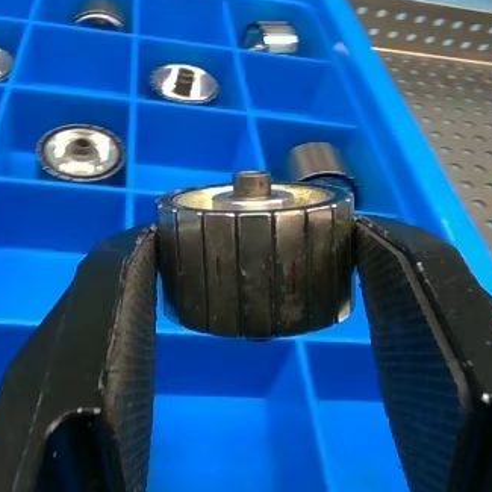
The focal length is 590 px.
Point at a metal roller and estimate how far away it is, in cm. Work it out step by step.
Location: (246, 258)
Edge pixels: (159, 254), (351, 254)
Span in pixels = 351 - 159 = 192 px
Real span ≈ 3.3 cm
Depth = focal length * real span / span in pixels = 590 * 3.3 / 192 = 10.1 cm
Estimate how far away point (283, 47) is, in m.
0.309
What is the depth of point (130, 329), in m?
0.077
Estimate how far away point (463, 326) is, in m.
0.068
